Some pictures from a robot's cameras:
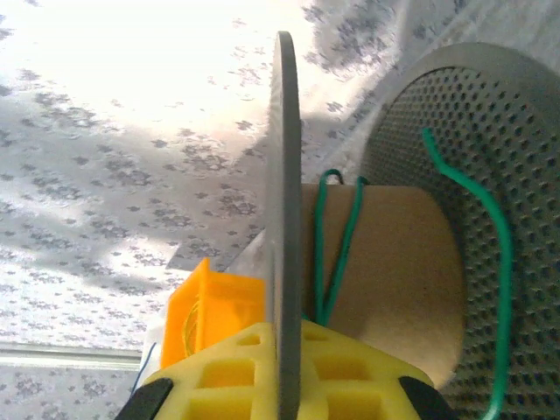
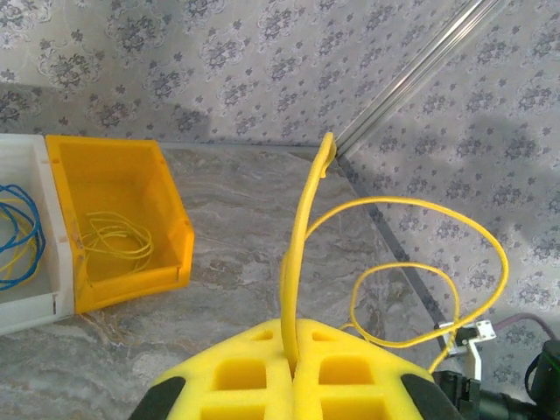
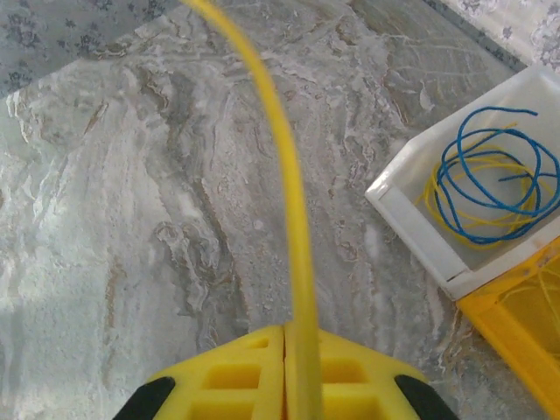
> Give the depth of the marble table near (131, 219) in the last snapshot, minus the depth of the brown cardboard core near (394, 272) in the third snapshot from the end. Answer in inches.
7.9 inches
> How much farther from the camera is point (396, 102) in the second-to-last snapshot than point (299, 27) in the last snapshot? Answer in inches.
12.0 inches
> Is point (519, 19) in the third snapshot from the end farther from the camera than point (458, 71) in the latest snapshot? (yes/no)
No
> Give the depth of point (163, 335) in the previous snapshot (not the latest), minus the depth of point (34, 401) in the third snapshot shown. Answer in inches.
2.9 inches
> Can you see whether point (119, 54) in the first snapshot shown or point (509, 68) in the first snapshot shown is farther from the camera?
Point (119, 54) in the first snapshot shown
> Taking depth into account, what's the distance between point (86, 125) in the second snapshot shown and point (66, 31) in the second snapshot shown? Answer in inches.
Approx. 5.6 inches
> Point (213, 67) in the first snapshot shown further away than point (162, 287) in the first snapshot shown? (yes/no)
No
